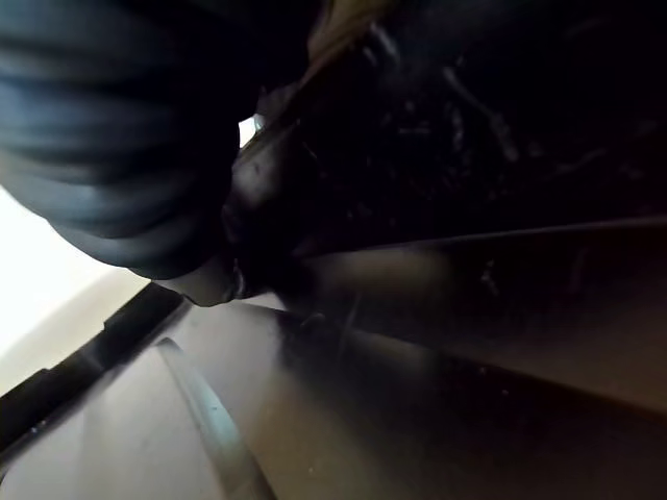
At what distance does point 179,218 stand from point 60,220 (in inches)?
0.79

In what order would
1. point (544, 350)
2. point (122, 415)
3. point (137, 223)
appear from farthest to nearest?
1. point (122, 415)
2. point (137, 223)
3. point (544, 350)

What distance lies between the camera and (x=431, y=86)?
6.1cm

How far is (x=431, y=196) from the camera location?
71mm

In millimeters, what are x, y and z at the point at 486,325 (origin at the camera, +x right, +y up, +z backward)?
(26, -9, -52)

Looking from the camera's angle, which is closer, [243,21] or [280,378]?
[243,21]

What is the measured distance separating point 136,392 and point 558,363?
11.0 cm

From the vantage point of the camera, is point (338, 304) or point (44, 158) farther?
point (338, 304)

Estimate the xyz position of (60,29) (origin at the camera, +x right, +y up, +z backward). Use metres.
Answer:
(-0.032, 0.029, -0.041)

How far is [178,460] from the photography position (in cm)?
6.9

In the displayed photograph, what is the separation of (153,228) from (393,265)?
0.053m

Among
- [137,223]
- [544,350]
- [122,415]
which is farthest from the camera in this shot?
[122,415]

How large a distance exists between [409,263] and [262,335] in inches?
1.68

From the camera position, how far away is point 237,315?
10.6 centimetres

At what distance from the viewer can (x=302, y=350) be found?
74 millimetres

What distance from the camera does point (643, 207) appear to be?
0.050 m

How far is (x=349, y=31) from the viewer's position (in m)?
0.065

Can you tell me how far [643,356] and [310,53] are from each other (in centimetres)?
7.5

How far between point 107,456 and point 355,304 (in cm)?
7.5

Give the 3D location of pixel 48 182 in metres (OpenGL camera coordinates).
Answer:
(-0.045, 0.014, -0.056)

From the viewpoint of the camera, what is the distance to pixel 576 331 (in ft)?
0.141

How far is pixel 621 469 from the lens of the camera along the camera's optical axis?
3.1 centimetres

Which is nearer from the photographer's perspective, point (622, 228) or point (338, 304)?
point (622, 228)
